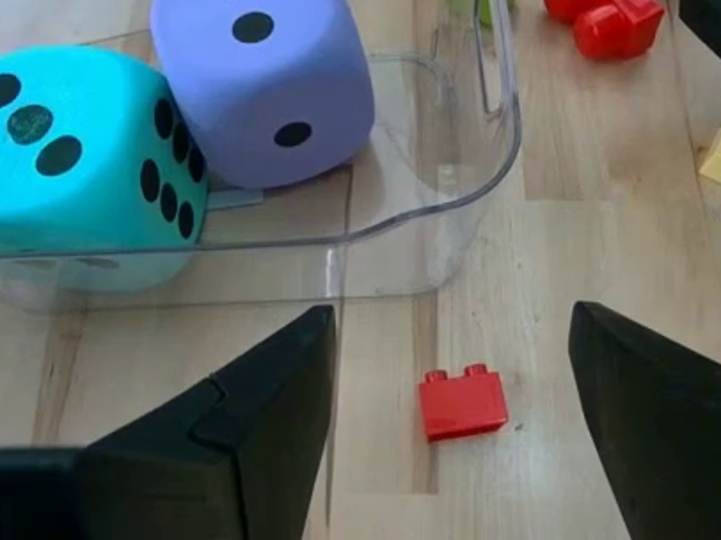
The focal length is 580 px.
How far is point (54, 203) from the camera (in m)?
0.201
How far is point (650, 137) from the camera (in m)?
0.301
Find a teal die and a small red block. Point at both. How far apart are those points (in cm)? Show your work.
Teal die: pixel (54, 167), depth ~ 20.6 cm
Small red block: pixel (462, 404), depth ~ 21.7 cm
Gap in the image plane ~ 17.2 cm
Depth gap = 21.7 - 20.6 = 1.1 cm
Total distance = sqrt(gap in the image plane**2 + depth gap**2) = sqrt(17.2**2 + 1.1**2) = 17.2 cm
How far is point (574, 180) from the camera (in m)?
0.292
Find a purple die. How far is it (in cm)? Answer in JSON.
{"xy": [261, 64], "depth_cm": 22.4}
